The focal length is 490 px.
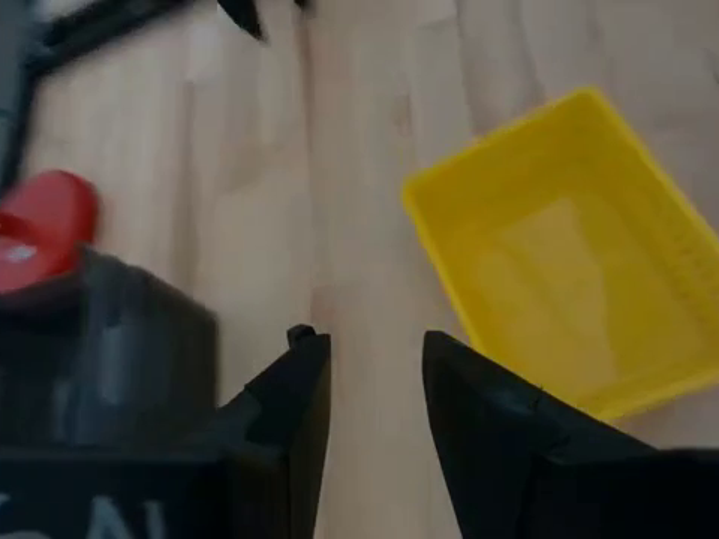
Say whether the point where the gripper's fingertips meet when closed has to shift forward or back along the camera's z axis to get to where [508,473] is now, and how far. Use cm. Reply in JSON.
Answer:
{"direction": "back", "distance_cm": 4.2}

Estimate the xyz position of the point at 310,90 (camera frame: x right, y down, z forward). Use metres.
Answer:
(-0.047, -0.172, 0.465)

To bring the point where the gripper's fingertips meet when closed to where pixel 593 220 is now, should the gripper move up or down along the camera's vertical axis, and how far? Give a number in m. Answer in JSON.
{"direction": "up", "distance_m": 0.051}

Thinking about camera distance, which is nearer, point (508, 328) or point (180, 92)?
point (508, 328)

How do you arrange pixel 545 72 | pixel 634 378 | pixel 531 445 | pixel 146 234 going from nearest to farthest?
pixel 531 445
pixel 634 378
pixel 545 72
pixel 146 234

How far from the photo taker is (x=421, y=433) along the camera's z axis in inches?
12.50

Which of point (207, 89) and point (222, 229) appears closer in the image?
point (222, 229)

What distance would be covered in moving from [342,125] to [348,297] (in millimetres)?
163

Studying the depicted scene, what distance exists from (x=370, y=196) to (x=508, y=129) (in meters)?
0.131

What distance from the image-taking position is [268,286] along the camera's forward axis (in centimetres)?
40.1

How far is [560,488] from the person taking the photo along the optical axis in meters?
0.056

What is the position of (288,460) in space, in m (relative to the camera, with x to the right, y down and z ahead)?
(-0.009, 0.023, 0.058)

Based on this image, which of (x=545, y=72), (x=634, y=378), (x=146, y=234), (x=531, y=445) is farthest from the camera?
(x=146, y=234)

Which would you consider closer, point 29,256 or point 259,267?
point 259,267

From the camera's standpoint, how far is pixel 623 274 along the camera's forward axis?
30.3 centimetres

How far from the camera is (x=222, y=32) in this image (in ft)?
1.816

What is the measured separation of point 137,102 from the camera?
56.8 centimetres

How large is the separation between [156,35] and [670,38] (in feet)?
1.824

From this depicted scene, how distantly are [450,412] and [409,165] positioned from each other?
0.324 m

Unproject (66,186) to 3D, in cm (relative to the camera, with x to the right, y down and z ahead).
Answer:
(-32.2, -9.1, 51.7)

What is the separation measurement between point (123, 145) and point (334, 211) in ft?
0.997

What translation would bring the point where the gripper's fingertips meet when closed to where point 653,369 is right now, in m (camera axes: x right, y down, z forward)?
(0.157, 0.035, 0.163)

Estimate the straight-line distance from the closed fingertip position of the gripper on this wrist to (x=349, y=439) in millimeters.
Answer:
243

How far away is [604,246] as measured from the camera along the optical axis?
1.022 feet

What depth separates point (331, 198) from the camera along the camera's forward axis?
41.0 centimetres

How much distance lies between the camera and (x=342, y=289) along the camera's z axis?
1.230 ft

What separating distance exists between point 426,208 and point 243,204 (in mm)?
193
